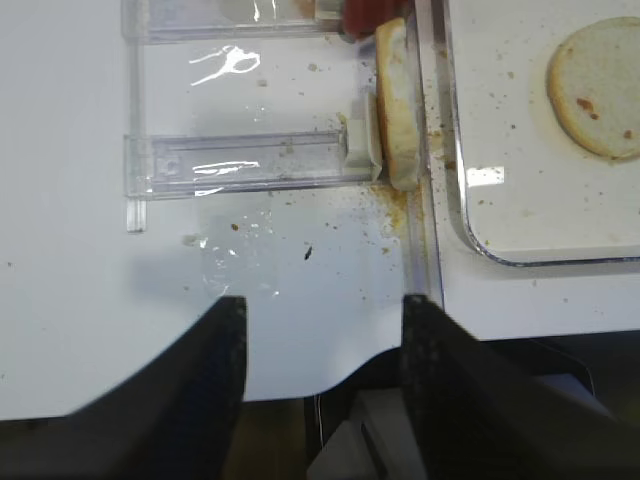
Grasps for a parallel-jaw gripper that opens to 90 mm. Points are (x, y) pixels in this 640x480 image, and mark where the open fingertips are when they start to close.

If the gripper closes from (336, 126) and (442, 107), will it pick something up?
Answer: Yes

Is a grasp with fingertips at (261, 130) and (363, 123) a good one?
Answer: No

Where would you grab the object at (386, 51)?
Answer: [[353, 118], [424, 108]]

